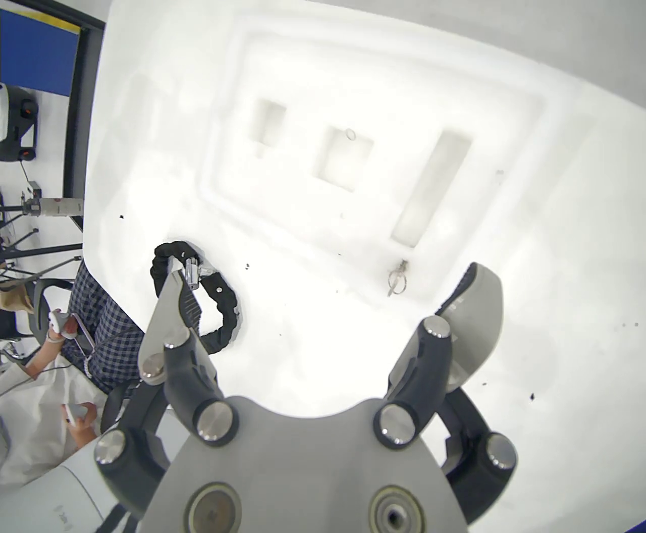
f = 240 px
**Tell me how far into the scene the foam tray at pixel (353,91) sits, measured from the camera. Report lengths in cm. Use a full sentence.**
Along the camera's viewing axis, the foam tray at pixel (353,91) is 20.4 cm out.

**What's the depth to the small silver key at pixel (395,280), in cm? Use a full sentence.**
The distance from the camera to the small silver key at pixel (395,280) is 21.6 cm.

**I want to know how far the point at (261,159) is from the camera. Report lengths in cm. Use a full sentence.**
The estimated depth of the point at (261,159) from the camera is 25.8 cm.

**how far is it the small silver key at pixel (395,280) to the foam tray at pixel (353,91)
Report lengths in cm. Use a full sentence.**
In the real scene, the small silver key at pixel (395,280) and the foam tray at pixel (353,91) are separated by 17.1 cm, point to point.

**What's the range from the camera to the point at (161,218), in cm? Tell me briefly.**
The point at (161,218) sits 40.4 cm from the camera.

